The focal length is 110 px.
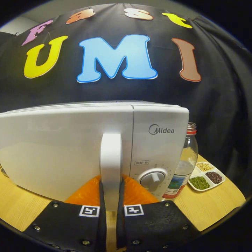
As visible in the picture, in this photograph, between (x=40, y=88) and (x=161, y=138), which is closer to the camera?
(x=161, y=138)

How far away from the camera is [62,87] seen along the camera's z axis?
0.449 meters

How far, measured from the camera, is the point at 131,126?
0.115 meters

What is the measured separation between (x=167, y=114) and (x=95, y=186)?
0.112 m

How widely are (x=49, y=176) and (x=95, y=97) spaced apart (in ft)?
1.334

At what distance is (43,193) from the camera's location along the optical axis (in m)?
0.147

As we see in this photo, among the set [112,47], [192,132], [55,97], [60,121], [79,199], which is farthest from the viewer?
[55,97]

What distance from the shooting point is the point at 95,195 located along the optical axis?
0.083m

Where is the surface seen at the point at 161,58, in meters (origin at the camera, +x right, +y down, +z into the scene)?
(0.167, -0.341, 0.411)

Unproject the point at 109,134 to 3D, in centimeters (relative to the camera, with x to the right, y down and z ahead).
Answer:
(-1.6, 1.0, 11.4)

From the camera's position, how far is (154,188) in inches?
5.65

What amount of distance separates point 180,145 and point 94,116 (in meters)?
0.106

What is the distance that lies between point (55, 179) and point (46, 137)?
0.081 meters

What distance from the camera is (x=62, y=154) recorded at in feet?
0.389

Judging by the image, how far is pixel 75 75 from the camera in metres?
0.438

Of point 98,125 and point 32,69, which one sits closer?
point 98,125

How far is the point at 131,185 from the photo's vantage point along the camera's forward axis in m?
0.104
